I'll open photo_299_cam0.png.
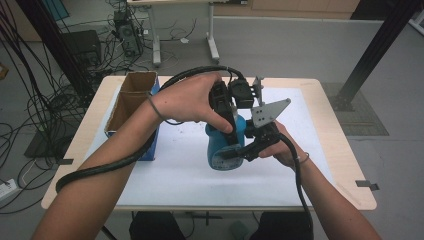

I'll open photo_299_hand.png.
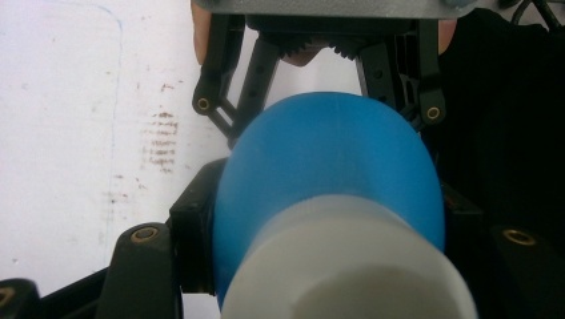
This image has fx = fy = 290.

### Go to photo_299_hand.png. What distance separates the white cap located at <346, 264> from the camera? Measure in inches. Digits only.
1.9

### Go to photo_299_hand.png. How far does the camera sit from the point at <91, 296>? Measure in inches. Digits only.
2.6

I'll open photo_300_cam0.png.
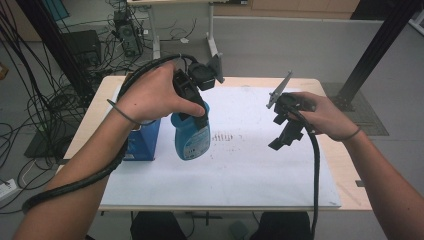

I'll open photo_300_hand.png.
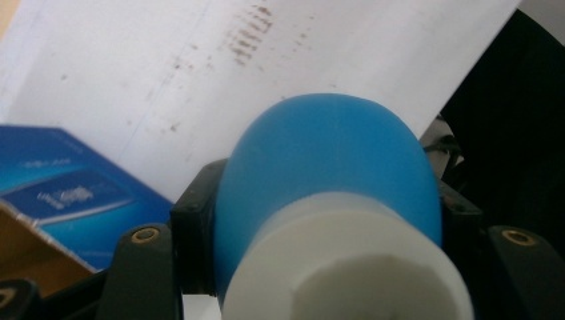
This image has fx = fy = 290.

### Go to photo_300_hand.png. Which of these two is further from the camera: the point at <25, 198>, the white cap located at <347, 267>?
point at <25, 198>

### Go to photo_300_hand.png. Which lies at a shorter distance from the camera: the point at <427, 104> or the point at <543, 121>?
point at <427, 104>

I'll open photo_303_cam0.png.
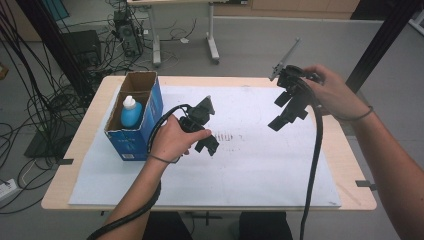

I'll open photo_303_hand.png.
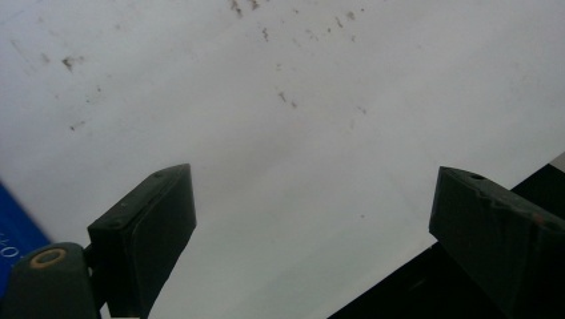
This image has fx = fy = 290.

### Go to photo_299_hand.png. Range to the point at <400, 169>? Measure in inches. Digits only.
2.7

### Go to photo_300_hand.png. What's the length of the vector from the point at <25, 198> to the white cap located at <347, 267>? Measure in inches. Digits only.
11.1

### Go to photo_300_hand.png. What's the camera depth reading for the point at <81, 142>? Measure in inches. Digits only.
14.6

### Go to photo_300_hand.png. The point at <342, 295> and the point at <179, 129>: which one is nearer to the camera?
point at <342, 295>

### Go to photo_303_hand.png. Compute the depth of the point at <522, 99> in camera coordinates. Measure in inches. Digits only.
9.0

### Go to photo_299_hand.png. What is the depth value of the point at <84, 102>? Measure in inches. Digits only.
13.6

